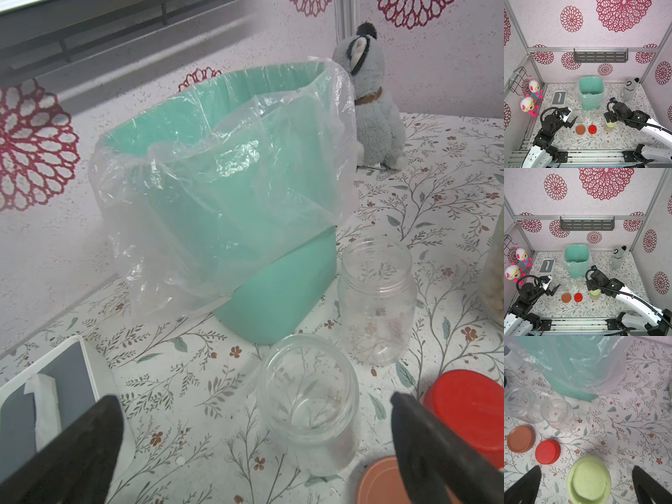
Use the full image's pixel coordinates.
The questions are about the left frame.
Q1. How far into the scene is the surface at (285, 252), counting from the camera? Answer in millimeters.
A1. 280mm

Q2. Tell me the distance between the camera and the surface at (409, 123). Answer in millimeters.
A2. 654mm

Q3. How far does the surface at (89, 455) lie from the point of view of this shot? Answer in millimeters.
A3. 79mm

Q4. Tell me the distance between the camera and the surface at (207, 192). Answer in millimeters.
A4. 195mm

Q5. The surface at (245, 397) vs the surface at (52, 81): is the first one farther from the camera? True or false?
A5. False

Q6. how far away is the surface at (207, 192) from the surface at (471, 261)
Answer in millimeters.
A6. 366mm

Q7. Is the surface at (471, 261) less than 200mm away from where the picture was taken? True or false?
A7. False

